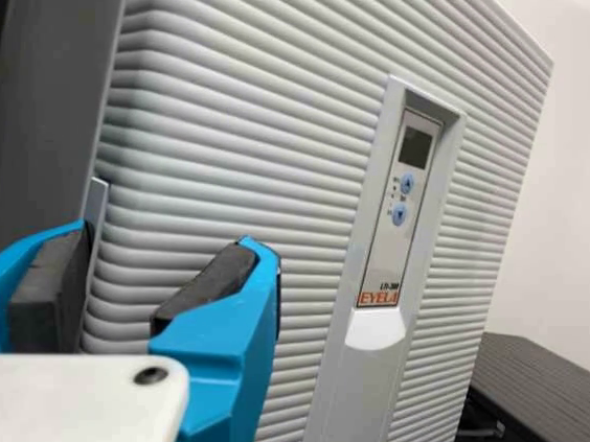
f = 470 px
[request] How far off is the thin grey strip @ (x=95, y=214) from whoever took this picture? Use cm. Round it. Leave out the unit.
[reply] 18
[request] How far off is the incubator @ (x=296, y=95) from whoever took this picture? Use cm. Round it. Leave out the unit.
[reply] 21
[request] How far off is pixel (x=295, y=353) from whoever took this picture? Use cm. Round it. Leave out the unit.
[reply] 24
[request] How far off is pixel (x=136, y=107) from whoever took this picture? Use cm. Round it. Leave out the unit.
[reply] 17
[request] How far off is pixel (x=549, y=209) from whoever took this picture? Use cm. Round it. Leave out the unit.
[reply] 78
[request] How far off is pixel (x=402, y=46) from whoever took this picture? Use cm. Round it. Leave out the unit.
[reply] 24
